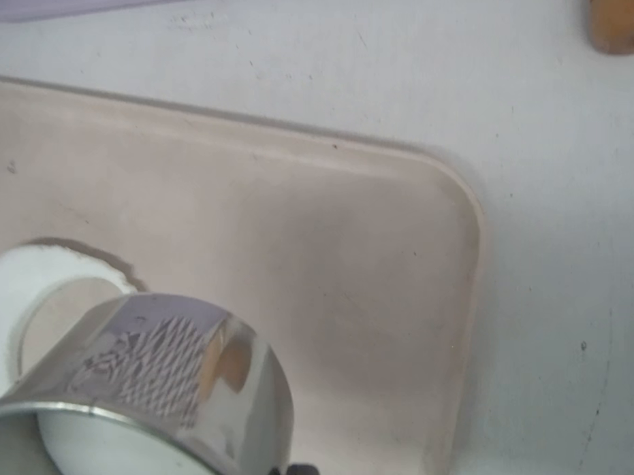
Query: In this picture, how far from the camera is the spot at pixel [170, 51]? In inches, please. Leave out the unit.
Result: 9.0
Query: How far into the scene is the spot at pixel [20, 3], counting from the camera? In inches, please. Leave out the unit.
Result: 9.4
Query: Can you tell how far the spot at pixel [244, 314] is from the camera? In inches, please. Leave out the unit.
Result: 7.8
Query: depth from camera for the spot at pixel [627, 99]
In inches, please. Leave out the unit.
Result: 8.3
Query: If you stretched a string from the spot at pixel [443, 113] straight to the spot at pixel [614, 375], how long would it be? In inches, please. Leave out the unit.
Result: 4.4
